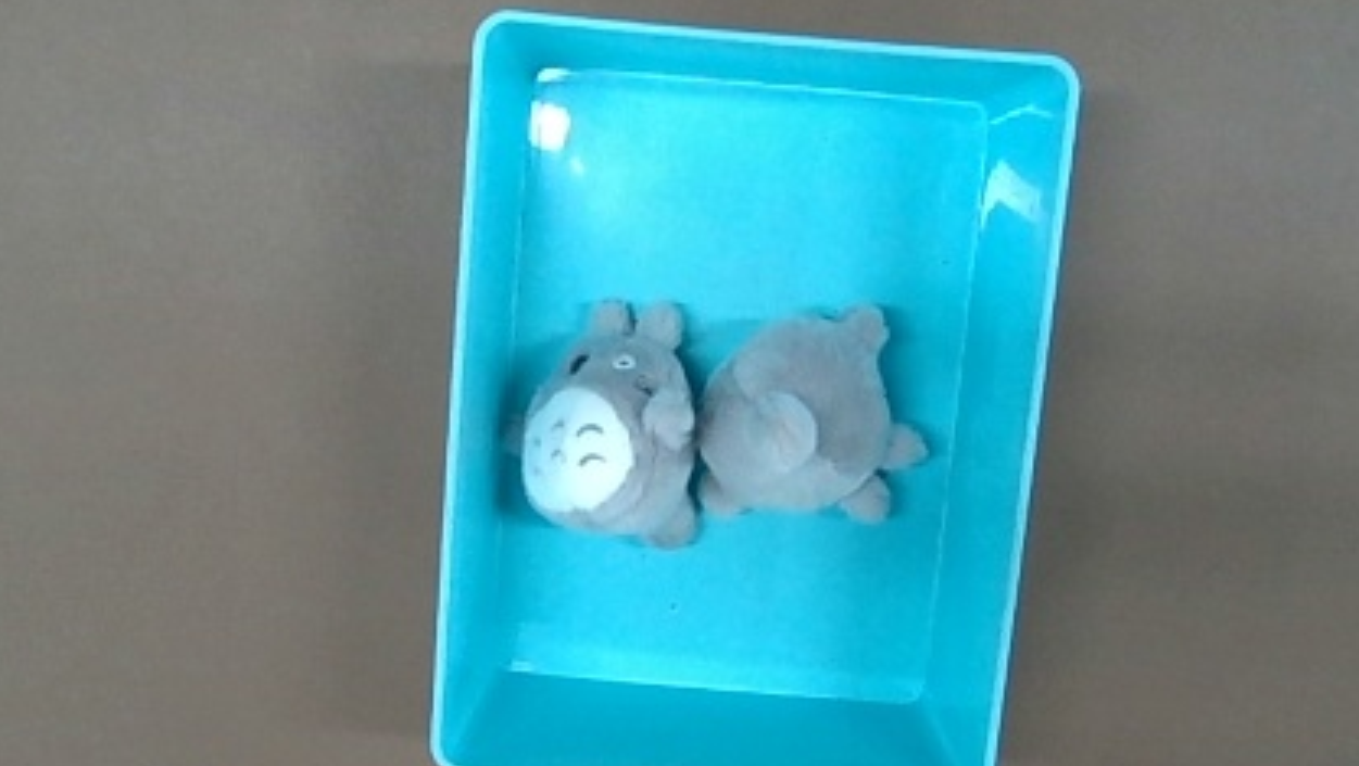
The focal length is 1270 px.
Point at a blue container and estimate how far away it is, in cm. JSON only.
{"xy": [757, 44], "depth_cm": 50.5}
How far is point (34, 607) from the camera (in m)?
0.64
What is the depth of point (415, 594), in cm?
63.6
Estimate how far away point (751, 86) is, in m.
0.60
